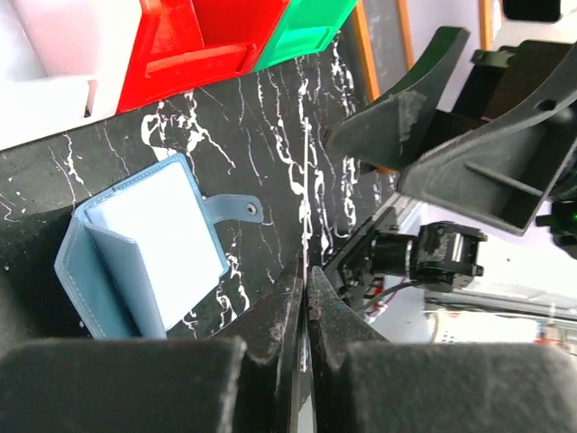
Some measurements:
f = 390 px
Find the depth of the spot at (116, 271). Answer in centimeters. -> That's 20.7 cm.
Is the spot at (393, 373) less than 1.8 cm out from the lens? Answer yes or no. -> No.
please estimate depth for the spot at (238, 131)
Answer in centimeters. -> Roughly 33.5 cm from the viewpoint.
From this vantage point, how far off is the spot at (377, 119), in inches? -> Roughly 9.2 in from the viewpoint.
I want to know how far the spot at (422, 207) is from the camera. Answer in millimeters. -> 768 mm or so.
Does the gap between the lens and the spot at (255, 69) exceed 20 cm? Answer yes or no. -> Yes.
